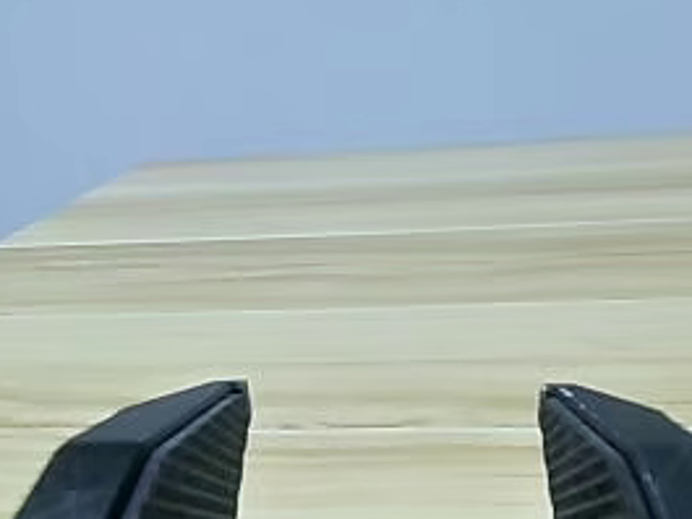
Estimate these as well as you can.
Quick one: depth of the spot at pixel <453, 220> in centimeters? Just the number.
58.6

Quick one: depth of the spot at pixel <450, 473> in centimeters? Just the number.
28.5

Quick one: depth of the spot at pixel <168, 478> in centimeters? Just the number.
7.3

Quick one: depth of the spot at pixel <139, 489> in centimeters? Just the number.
6.8

